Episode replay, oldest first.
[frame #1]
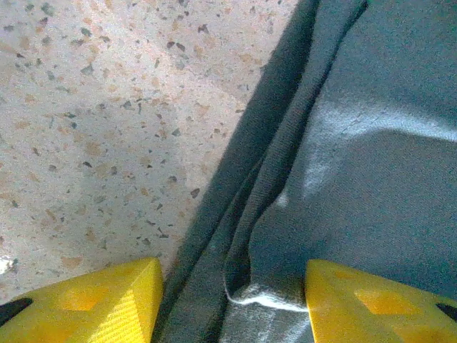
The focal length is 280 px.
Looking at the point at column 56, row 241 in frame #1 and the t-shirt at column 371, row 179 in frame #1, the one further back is the t-shirt at column 371, row 179 in frame #1.
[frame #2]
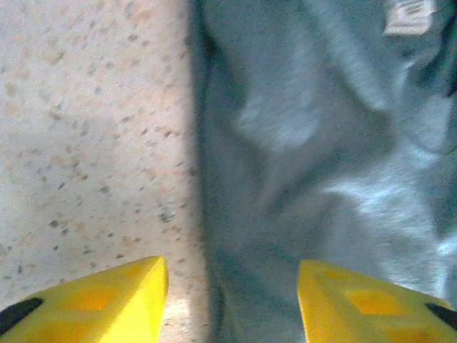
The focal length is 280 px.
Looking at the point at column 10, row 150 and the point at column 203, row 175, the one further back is the point at column 203, row 175.
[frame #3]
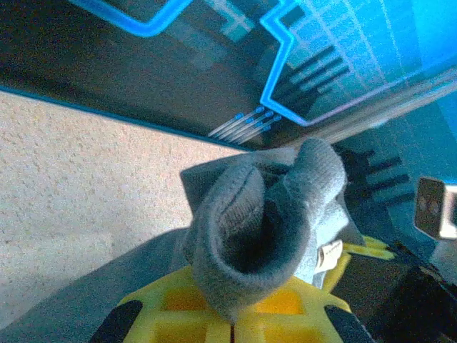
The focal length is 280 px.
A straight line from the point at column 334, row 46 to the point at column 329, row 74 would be 7.8 centimetres long.
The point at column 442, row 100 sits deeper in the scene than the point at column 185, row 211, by 12.9 centimetres.
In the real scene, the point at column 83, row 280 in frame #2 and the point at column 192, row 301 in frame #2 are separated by 6.3 centimetres, point to point.
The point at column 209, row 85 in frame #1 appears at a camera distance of 9.0 centimetres.
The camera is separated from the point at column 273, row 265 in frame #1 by 9.4 centimetres.
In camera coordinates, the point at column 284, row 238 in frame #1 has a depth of 9.4 centimetres.
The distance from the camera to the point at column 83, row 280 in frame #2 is 7.3 centimetres.
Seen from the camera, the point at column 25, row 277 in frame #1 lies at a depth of 8.0 centimetres.
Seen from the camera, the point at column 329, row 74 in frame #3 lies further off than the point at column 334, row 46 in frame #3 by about 7.3 centimetres.
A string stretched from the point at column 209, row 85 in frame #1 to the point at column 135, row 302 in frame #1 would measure 6.7 centimetres.
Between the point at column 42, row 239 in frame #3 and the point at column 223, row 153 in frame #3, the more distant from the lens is the point at column 223, row 153 in frame #3.
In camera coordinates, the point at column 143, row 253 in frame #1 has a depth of 9.0 centimetres.
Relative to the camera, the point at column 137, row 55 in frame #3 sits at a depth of 33.9 centimetres.
